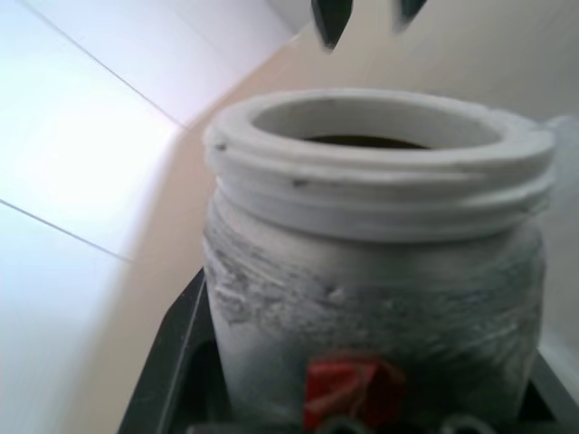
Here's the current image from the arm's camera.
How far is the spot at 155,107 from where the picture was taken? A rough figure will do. 900 mm.
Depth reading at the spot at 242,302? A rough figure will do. 62 mm.
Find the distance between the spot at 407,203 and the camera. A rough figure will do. 63 mm.
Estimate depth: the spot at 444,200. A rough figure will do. 64 mm.
